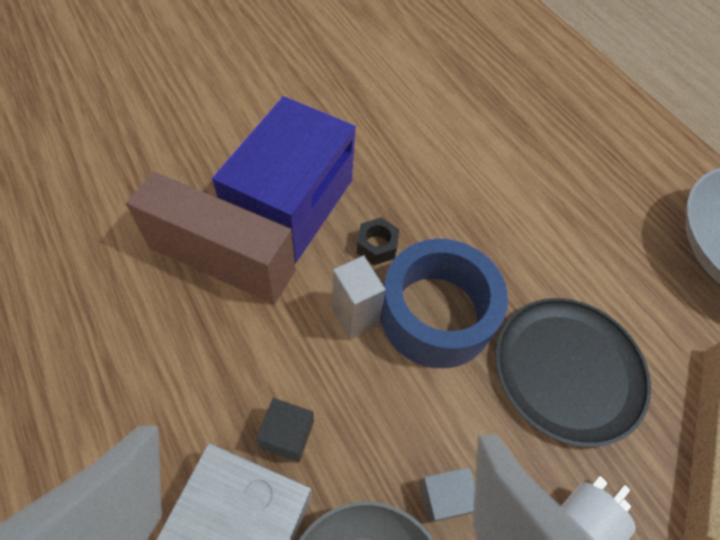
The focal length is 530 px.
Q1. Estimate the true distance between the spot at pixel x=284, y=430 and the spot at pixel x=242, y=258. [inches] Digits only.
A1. 5.5

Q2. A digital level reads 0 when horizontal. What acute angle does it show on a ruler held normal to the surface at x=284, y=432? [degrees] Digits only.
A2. 90

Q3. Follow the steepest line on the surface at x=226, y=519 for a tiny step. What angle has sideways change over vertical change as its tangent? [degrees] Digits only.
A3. 90

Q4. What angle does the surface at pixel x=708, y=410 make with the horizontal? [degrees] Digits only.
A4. 90

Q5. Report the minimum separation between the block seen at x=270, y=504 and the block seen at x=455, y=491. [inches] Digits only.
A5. 3.3

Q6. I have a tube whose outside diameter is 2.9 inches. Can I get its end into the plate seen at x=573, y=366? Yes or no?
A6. Yes.

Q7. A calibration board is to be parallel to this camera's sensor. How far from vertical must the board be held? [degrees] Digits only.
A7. 60

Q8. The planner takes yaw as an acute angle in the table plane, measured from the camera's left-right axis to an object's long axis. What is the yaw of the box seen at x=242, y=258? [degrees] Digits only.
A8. 25

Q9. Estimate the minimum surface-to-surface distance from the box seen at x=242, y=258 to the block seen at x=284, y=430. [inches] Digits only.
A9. 3.8

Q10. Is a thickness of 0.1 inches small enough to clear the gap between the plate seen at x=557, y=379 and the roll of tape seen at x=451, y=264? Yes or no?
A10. Yes.

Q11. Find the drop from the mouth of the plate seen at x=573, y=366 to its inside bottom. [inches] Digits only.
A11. 0.3

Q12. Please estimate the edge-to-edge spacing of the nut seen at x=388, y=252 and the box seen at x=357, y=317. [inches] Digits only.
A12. 1.4

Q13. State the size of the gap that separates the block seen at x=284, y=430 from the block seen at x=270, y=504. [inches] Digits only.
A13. 0.6

